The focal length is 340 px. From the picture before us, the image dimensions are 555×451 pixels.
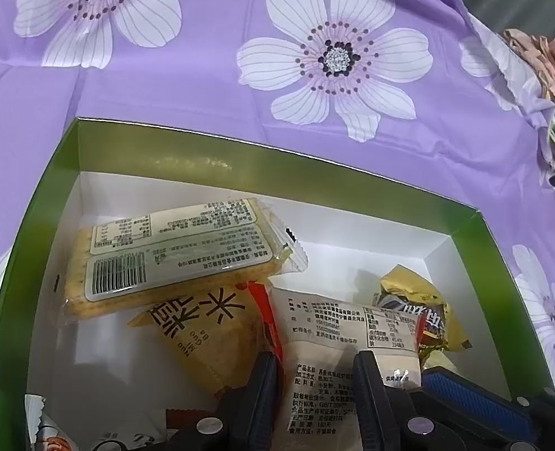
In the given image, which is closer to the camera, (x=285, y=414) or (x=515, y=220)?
(x=285, y=414)

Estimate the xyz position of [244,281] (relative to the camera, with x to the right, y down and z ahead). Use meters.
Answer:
(-0.015, 0.024, 0.149)

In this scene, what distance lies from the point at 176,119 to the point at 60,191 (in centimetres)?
16.1

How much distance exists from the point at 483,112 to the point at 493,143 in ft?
0.159

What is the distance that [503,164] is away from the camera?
0.435 metres

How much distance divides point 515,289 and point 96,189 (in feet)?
0.861

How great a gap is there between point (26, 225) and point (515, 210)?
1.954 feet

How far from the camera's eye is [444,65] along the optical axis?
0.390 m

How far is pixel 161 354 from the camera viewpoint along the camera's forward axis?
15.2 centimetres

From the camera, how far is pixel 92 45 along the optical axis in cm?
29.8

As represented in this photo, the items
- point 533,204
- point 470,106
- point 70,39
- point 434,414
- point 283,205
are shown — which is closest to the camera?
point 434,414

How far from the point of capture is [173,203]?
18.6 cm

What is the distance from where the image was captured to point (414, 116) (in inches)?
15.79

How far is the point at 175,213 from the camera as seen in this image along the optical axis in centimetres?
17.0

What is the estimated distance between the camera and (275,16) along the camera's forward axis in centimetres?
34.1

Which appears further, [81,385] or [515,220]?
[515,220]

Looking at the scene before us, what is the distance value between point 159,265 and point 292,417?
0.081m

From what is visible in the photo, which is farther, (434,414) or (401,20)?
(401,20)

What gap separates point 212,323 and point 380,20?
1.323 feet

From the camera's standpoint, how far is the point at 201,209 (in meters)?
0.174

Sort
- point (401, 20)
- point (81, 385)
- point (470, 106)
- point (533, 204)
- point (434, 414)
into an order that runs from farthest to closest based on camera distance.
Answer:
point (533, 204), point (470, 106), point (401, 20), point (81, 385), point (434, 414)

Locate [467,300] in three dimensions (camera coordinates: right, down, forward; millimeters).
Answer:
(141, 53, 221)

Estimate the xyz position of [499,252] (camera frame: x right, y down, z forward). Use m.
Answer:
(0.153, 0.015, 0.201)
